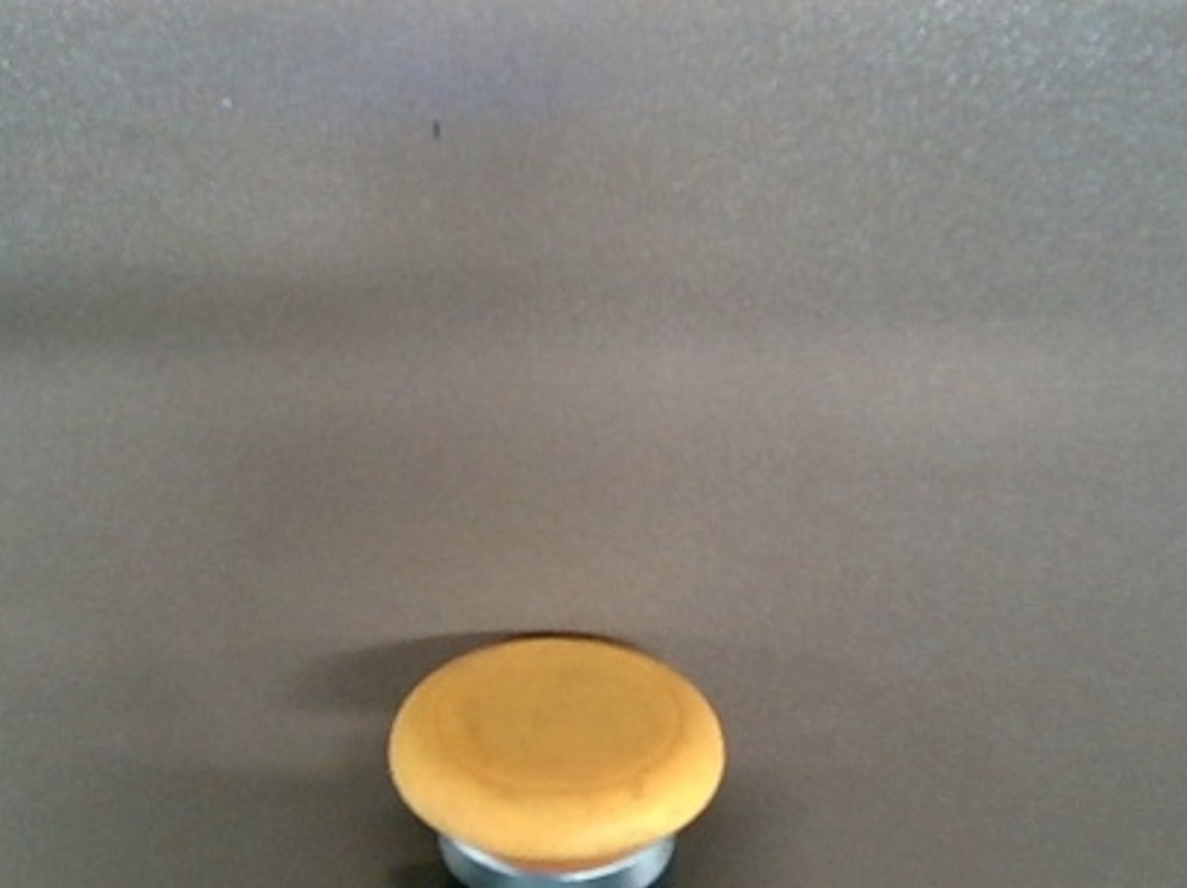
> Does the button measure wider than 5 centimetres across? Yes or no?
no
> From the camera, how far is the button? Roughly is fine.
13 centimetres
